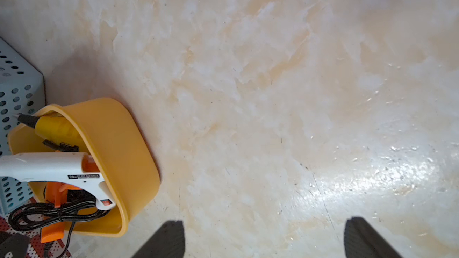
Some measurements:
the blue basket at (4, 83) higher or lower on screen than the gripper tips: higher
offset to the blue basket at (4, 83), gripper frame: left by 36.4 cm / down by 3.5 cm / forward by 24.3 cm
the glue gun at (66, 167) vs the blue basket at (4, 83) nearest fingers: the glue gun
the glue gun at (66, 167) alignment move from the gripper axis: left by 22.7 cm / down by 9.5 cm
